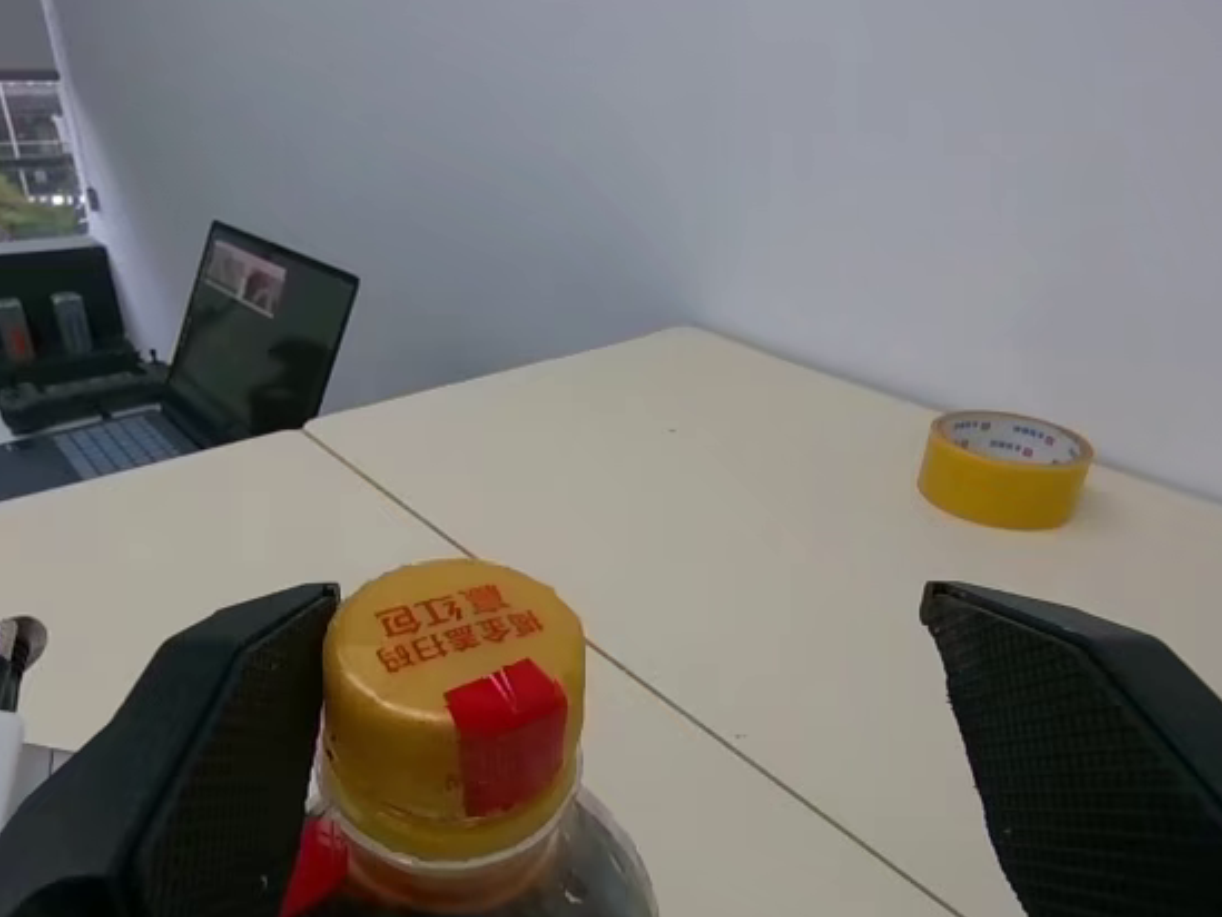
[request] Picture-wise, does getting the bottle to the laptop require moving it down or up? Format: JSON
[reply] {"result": "up"}
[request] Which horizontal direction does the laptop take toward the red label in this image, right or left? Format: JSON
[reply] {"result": "right"}
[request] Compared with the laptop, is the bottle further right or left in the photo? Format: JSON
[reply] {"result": "right"}
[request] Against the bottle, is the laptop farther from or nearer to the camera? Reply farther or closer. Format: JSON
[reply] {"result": "farther"}
